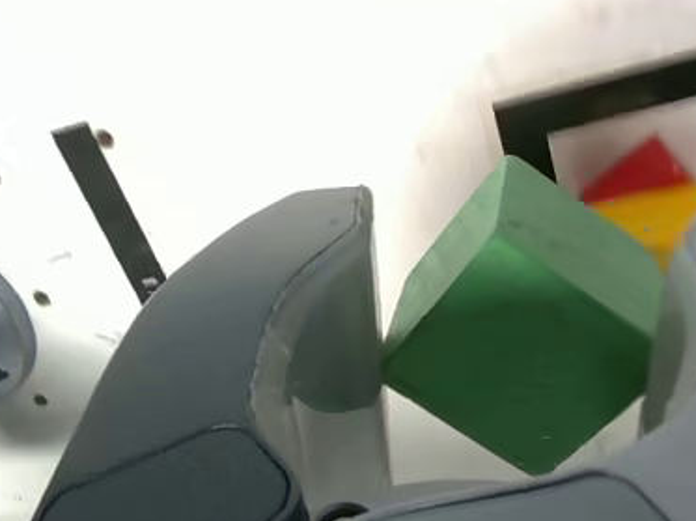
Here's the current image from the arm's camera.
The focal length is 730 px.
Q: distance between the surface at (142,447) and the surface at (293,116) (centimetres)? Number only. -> 24.4
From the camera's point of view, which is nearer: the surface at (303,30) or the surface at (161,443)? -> surface at (161,443)
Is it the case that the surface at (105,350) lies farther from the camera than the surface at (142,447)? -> yes
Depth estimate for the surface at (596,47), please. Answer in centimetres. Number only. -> 27.1
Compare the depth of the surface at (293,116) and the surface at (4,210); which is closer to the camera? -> surface at (293,116)
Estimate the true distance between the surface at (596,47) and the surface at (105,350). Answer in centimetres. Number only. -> 27.8
